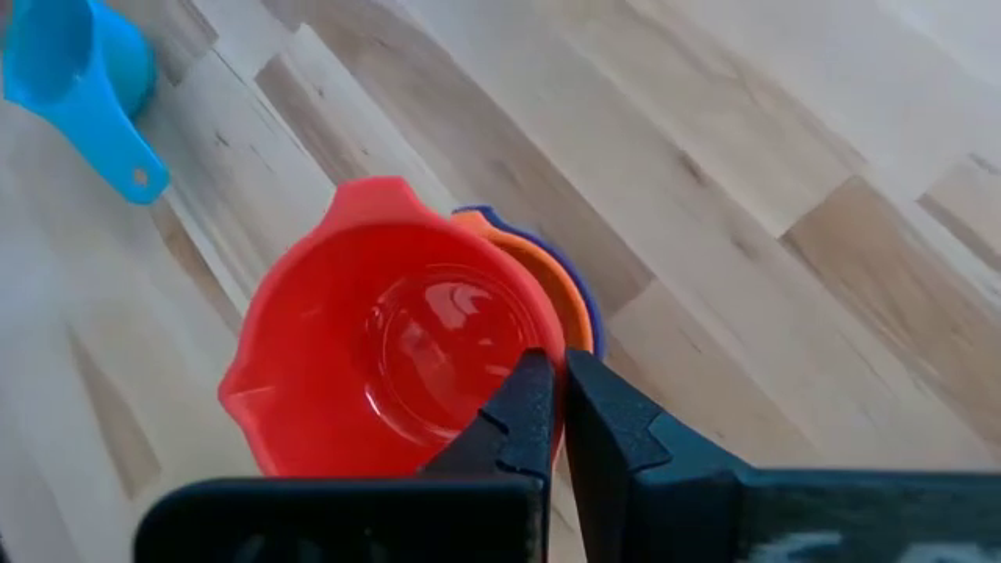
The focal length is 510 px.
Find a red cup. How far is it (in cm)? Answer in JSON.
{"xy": [398, 315], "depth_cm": 14.0}
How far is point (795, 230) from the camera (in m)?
0.202
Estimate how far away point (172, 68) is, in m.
0.307
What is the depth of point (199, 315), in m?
0.287
